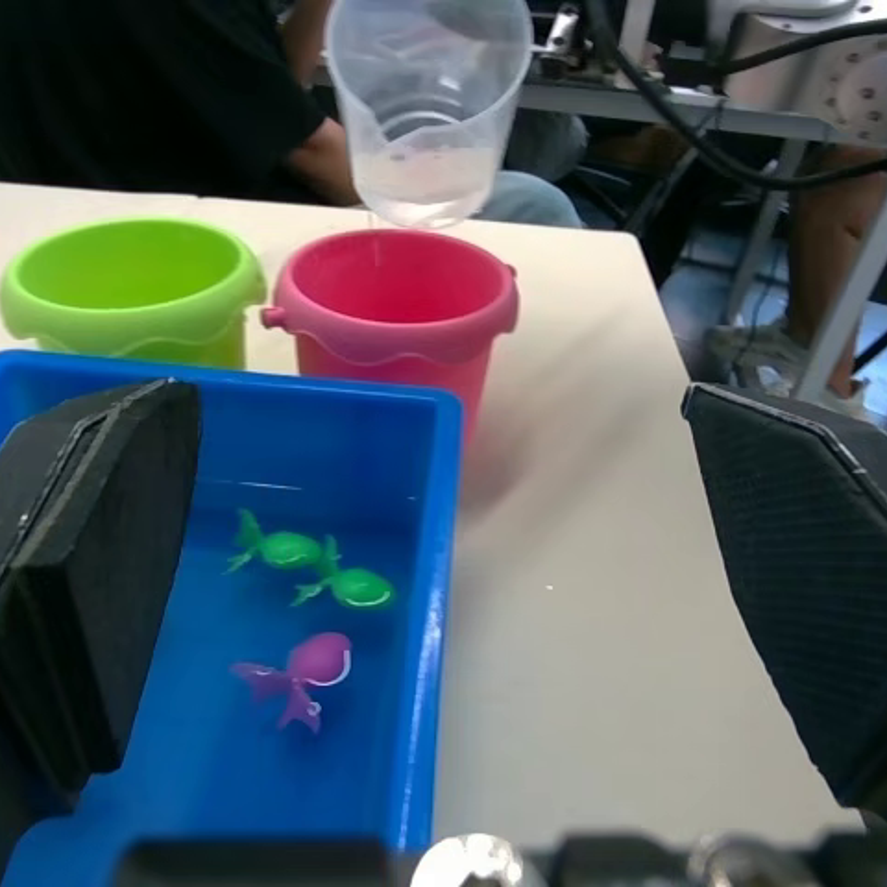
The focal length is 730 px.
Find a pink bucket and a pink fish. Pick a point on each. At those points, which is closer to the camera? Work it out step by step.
Pink bucket: at (381, 305), depth ≈ 40.2 cm
Pink fish: at (320, 660), depth ≈ 25.0 cm
Comparison: 25.0 < 40.2
Closer to the camera: pink fish
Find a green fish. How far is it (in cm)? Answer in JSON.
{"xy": [283, 549], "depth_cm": 29.8}
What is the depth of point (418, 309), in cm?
39.9
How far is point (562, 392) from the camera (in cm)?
44.5
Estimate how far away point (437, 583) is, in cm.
21.8
